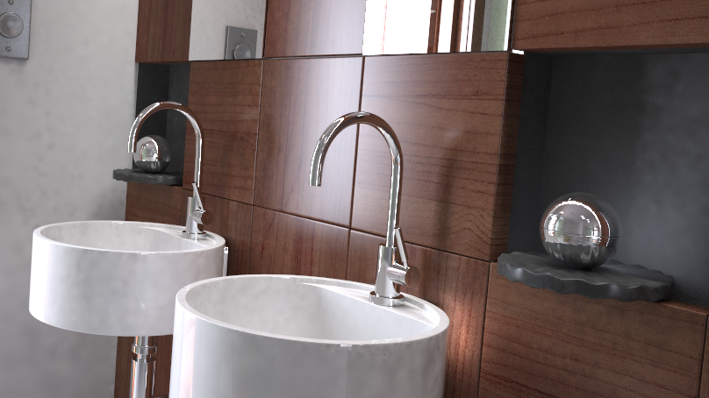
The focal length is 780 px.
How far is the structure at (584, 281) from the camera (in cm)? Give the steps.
Endpoints: (497, 269), (674, 285)
Real span: about 24.1 cm
Span in pixels = sqrt((674 - 497)^2 + (285 - 269)^2) = 178 px
Depth = focal length * real span / span in pixels = 780 * 24.1 / 178 = 105.6 cm
